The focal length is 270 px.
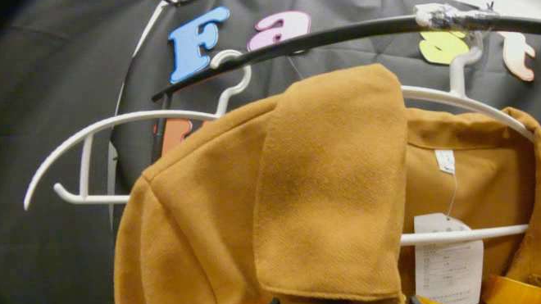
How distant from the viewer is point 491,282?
109 millimetres

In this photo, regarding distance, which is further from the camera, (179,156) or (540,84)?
(540,84)

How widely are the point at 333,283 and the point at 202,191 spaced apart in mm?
69

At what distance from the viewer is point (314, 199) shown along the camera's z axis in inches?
3.73

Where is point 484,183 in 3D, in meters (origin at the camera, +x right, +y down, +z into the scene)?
(0.138, 0.020, 0.128)

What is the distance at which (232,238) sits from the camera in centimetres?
11.1

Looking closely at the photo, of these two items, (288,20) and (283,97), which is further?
(288,20)

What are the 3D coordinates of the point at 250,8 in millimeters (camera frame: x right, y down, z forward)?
(-121, -600, 843)

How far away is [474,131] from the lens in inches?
5.36

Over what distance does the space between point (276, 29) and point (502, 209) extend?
841 millimetres

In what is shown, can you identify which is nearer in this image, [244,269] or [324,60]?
[244,269]

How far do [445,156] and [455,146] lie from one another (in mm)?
13

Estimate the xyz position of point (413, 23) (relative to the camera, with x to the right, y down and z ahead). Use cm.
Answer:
(8.8, -10.7, 14.3)

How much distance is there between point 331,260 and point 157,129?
1.126 ft

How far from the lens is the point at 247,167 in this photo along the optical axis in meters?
0.115

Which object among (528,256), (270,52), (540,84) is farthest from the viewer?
(540,84)

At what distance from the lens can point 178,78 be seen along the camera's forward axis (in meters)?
0.813

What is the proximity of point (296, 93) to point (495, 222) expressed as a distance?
0.159 meters

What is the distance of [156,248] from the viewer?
0.105 m

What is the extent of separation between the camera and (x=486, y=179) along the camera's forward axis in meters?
0.129

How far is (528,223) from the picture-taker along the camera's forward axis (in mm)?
108

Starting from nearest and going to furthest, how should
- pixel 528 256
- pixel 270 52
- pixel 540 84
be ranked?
pixel 528 256, pixel 270 52, pixel 540 84

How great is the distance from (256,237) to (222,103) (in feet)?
0.604
